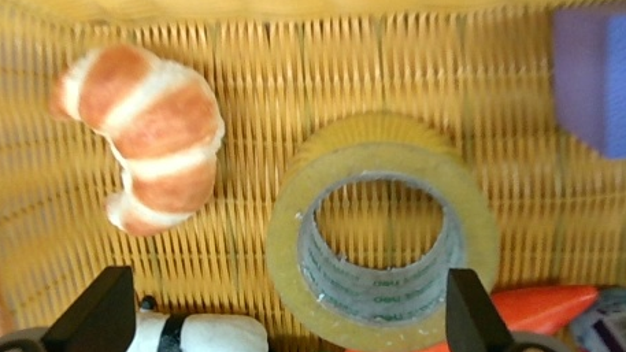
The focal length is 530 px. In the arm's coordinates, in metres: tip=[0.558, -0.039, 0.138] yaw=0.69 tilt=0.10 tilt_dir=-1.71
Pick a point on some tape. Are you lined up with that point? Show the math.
Tape: at (376, 311)
Going straight down, the gripper lands at: (314, 202)
Offset right in the picture ≈ 0.029 m
Offset up in the picture ≈ -0.064 m
Picture right, in the arm's axes = (cos(yaw), sin(yaw)) = (cos(0.69), sin(0.69)) = (0.771, 0.637)
Picture up, in the arm's axes = (-sin(yaw), cos(yaw)) = (-0.637, 0.771)
Move = offset right * picture right + offset up * picture up = 0.029 * (0.771, 0.637) + (-0.064) * (-0.637, 0.771) = (0.063, -0.031) m
Target = tip + move = (0.558, -0.039) + (0.063, -0.031) = (0.621, -0.070) m
Length of the move = sqrt(0.063^2 + (-0.031)^2) = 0.070 m
Lined up (within 0.02 m)? 0.070 >= 0.02, so no
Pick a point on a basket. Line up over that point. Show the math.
Basket: at (421, 21)
Going straight down, the gripper lands at: (314, 202)
Offset right in the picture ≈ 0.053 m
Offset up in the picture ≈ 0.083 m
Picture right, in the arm's axes = (cos(yaw), sin(yaw)) = (cos(0.69), sin(0.69)) = (0.771, 0.637)
Picture up, in the arm's axes = (-sin(yaw), cos(yaw)) = (-0.637, 0.771)
Move = offset right * picture right + offset up * picture up = 0.053 * (0.771, 0.637) + 0.083 * (-0.637, 0.771) = (-0.012, 0.098) m
Target = tip + move = (0.558, -0.039) + (-0.012, 0.098) = (0.546, 0.059) m
Length of the move = sqrt((-0.012)^2 + 0.098^2) = 0.099 m
Lined up already (within 0.02 m)? 0.099 >= 0.02, so no
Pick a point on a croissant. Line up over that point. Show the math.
Croissant: at (152, 107)
Going straight down, the gripper lands at: (314, 202)
Offset right in the picture ≈ -0.076 m
Offset up in the picture ≈ 0.046 m
Picture right, in the arm's axes = (cos(yaw), sin(yaw)) = (cos(0.69), sin(0.69)) = (0.771, 0.637)
Picture up, in the arm's axes = (-sin(yaw), cos(yaw)) = (-0.637, 0.771)
Move = offset right * picture right + offset up * picture up = -0.076 * (0.771, 0.637) + 0.046 * (-0.637, 0.771) = (-0.088, -0.013) m
Target = tip + move = (0.558, -0.039) + (-0.088, -0.013) = (0.470, -0.052) m
Length of the move = sqrt((-0.088)^2 + (-0.013)^2) = 0.089 m
Lined up already (within 0.02 m)? 0.089 >= 0.02, so no
